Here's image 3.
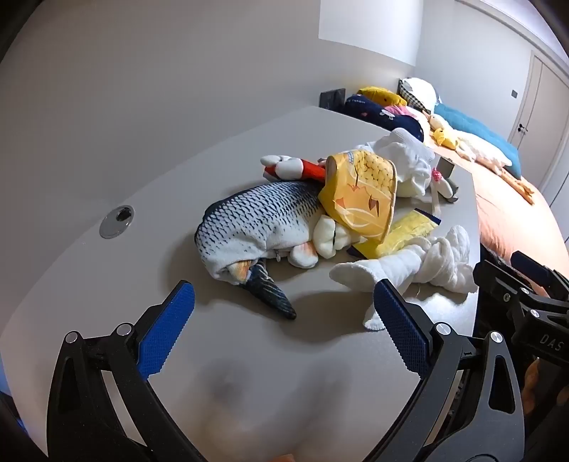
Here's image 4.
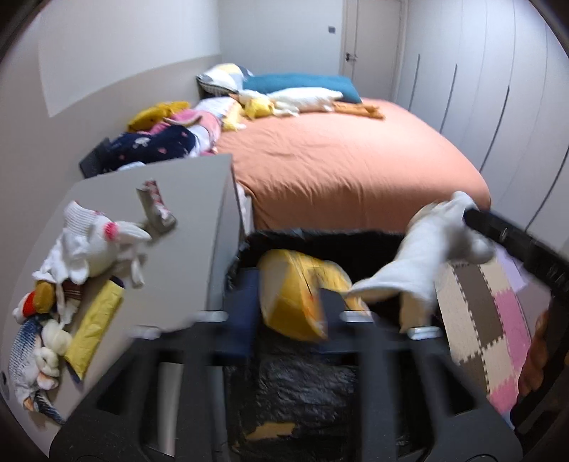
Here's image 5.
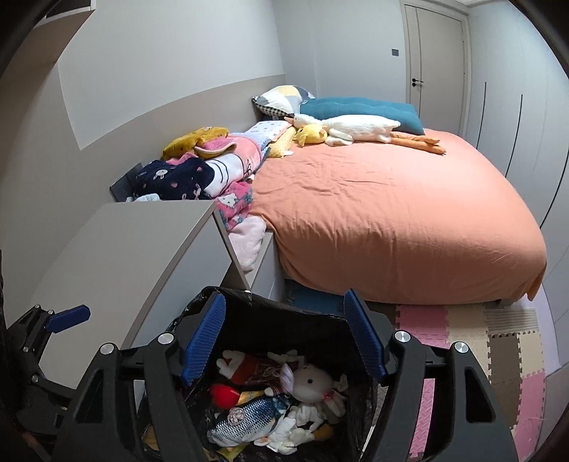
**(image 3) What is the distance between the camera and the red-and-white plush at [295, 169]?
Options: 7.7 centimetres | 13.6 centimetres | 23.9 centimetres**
23.9 centimetres

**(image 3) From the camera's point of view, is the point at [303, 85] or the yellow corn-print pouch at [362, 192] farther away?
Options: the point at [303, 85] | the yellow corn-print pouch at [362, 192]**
the point at [303, 85]

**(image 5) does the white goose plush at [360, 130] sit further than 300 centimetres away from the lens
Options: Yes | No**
No

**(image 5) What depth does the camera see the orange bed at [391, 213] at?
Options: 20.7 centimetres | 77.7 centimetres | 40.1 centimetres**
77.7 centimetres

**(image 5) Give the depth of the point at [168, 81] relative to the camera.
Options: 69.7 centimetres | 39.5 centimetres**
69.7 centimetres

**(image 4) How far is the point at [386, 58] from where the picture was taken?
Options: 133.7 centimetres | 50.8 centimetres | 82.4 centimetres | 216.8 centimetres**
216.8 centimetres

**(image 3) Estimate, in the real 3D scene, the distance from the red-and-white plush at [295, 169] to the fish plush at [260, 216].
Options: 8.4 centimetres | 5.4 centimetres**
8.4 centimetres

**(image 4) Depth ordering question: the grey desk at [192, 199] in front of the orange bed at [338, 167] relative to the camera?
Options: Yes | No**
Yes

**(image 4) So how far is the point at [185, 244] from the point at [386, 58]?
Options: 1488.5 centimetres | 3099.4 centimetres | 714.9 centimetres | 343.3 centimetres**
343.3 centimetres

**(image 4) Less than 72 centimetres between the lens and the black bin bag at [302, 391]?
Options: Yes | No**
Yes

